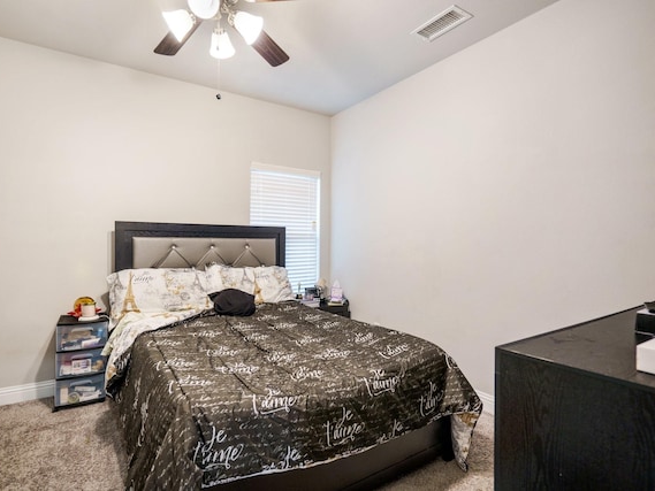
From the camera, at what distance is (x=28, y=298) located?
2.64 meters

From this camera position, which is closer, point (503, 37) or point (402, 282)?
point (503, 37)

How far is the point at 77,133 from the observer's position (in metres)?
2.81

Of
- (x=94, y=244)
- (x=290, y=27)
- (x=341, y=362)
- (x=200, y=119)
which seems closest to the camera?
(x=341, y=362)

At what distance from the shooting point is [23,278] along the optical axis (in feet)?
8.59

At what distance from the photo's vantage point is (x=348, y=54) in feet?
9.36

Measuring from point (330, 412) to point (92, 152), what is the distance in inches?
114

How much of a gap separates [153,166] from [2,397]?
86.1 inches

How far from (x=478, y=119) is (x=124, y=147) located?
3.00 metres

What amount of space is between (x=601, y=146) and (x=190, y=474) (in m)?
2.64

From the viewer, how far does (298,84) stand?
3.38 metres

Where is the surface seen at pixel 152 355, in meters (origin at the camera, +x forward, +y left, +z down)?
(1.79, 0.93, 0.59)

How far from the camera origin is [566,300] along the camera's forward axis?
2.23m

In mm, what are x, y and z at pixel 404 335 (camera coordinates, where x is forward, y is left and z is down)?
(2201, -484, 568)

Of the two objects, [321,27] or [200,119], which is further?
[200,119]

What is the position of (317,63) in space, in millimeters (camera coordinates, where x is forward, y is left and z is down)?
(2983, 94, -1575)

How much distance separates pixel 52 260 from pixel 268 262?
1.87 m

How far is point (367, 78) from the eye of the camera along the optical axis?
329 centimetres

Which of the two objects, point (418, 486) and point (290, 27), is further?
point (290, 27)

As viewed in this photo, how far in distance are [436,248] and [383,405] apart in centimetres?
172

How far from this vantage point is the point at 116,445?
208 cm

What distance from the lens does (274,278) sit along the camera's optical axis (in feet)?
10.8

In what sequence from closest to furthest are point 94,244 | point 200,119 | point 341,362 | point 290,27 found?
point 341,362 → point 290,27 → point 94,244 → point 200,119
